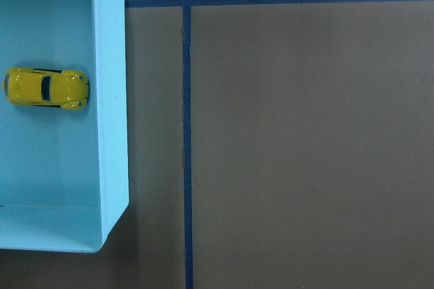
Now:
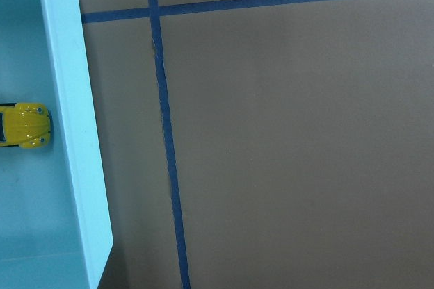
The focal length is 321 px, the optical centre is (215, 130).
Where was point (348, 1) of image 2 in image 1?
[366, 5]
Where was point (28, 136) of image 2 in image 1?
[69, 99]
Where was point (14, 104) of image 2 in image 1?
[60, 71]
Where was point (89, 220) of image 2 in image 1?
[109, 173]
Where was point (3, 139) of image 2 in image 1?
[48, 99]
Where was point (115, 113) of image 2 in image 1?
[144, 88]
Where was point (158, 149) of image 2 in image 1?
[177, 124]
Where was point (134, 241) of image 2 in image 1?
[147, 204]
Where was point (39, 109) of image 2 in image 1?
[80, 77]
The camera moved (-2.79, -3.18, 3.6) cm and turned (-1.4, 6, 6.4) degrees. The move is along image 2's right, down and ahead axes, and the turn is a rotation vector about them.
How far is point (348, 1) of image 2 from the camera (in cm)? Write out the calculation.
Same point in image 1: (366, 5)
Lens distortion: small
With the camera's turn undone = (366, 5) rotated by (1.4, -6, -6.4) degrees = (314, -13)
Disparity in x = 314 - 348 = -34 px
Pixels from centre = 314 - 215 = 99 px
Depth = (focal length × move right - pixels from centre × move ahead) / disparity = (321 × (-2.79) - 99 × 3.6) / (-34) = (-895.59 - 356.4) / (-34) = -1251.99 / (-34) = 36.8 cm
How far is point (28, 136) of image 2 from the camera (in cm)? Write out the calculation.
Same point in image 1: (69, 99)
Lens distortion: small
With the camera's turn undone = (69, 99) rotated by (1.4, -6, -6.4) degrees = (23, 108)
Disparity in y = 108 - 136 = -28 px
Pixels from centre = 108 - 130 = -22 px
Depth = (focal length × move down - pixels from centre × move ahead) / disparity = (321 × (-3.18) - (-22) × 3.6) / (-28) = (-1020.78 - (-79.2)) / (-28) = -941.58 / (-28) = 33.6 cm
